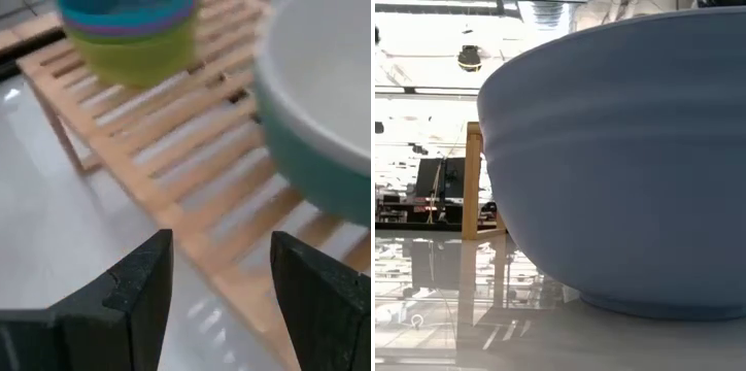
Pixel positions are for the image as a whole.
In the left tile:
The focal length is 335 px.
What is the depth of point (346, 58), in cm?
19.6
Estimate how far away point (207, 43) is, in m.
0.32
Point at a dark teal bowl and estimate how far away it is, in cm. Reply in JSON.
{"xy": [343, 191], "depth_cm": 14.4}
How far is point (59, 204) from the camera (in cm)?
44.5
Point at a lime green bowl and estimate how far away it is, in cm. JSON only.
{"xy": [142, 51], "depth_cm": 25.7}
